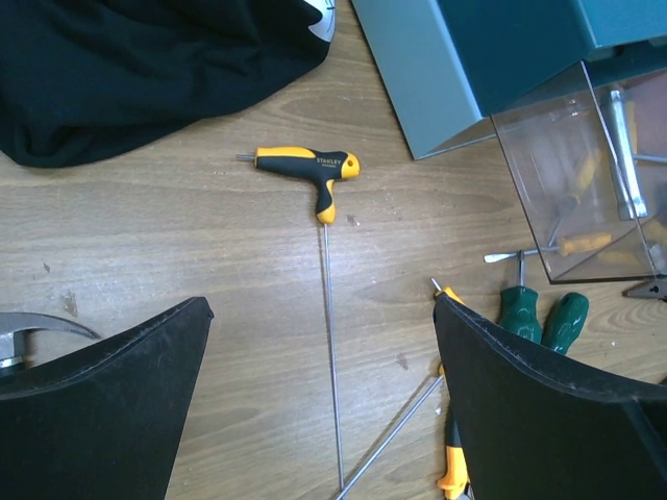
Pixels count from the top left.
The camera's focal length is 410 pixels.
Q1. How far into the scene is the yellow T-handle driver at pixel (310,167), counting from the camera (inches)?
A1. 11.5

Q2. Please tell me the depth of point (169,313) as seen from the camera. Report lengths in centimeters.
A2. 12.4

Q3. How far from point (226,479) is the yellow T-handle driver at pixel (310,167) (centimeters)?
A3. 21.2

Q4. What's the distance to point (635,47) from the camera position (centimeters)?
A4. 36.3

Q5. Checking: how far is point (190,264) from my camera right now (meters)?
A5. 0.262

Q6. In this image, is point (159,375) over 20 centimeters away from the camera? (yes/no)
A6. No.

